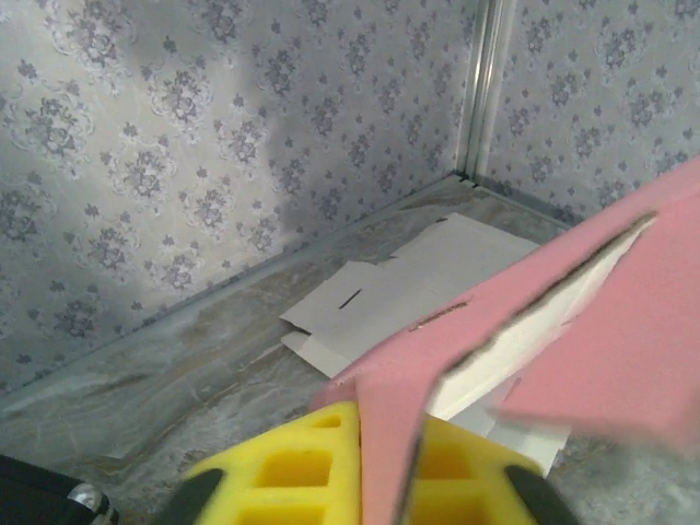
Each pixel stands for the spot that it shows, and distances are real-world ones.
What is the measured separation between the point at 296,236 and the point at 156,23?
30.9 centimetres

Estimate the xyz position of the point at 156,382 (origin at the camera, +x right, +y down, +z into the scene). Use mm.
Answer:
(-201, 121, 432)

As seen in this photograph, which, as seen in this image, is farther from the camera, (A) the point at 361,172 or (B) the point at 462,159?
(B) the point at 462,159

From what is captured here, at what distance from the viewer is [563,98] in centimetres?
63.7

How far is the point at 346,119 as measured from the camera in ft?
1.892

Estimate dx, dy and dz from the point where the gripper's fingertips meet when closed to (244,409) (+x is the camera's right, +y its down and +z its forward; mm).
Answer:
(-107, 104, 314)

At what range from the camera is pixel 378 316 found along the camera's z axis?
0.478m

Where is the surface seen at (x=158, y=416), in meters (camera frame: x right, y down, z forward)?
(-0.186, 0.144, 0.402)

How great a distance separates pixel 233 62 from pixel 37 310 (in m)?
0.319

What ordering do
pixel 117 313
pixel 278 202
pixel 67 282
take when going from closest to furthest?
pixel 67 282 → pixel 117 313 → pixel 278 202

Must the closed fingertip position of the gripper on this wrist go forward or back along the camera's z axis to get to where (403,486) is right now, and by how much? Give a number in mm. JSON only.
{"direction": "back", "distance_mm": 34}

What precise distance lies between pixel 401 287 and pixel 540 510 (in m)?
0.462

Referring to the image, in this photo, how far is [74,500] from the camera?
0.281 m

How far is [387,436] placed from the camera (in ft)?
0.237

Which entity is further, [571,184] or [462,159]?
[462,159]

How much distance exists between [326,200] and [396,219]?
113 mm

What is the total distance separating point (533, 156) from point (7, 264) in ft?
2.365

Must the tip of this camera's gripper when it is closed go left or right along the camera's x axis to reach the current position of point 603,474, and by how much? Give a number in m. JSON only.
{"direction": "right", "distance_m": 0.205}

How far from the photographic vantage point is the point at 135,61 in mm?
382

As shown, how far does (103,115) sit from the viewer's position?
1.263ft

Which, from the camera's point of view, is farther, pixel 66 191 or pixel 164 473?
pixel 66 191

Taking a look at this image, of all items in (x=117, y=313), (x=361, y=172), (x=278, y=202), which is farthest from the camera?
(x=361, y=172)

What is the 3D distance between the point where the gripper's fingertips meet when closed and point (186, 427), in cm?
35.8

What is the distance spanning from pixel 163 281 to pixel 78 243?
0.105 m

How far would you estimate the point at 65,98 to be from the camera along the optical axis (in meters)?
0.361

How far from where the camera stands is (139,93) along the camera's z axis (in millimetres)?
396

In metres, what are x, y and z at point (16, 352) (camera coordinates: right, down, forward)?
(-0.343, 0.091, 0.430)
